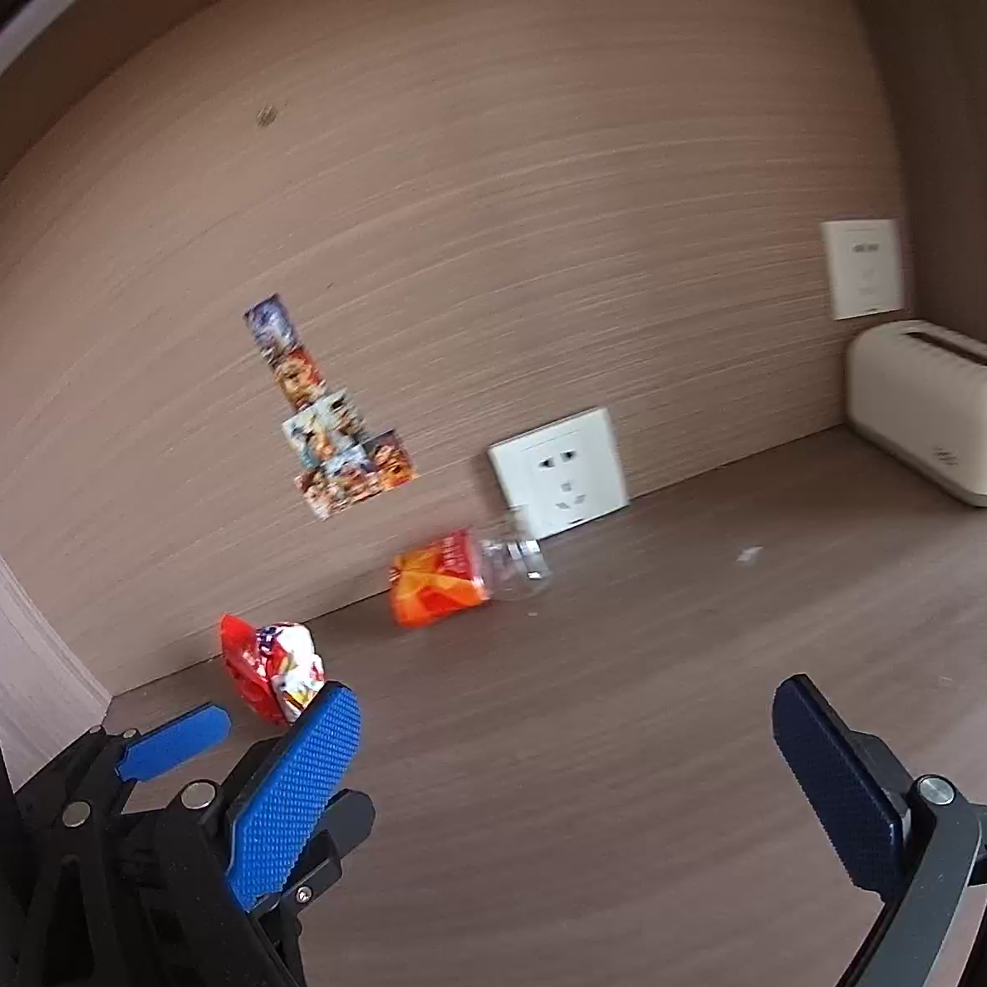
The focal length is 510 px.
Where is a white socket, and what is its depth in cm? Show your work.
Pixel: (559, 473)
Edges: (504, 497), (619, 455)
Span in the image = sqrt((619 - 504)^2 + (497 - 455)^2) = 122 px
Real span ≈ 9.0 cm
Depth = focal length * real span / span in the image = 510 * 9.0 / 122 = 37.6 cm
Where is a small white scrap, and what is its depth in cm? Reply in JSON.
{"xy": [748, 554], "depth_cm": 32.1}
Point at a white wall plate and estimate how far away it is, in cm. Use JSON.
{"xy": [861, 267], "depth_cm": 32.6}
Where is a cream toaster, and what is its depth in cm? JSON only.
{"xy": [948, 412], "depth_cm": 27.4}
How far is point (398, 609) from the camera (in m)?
0.320
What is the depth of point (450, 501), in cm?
37.2
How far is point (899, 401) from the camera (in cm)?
32.0
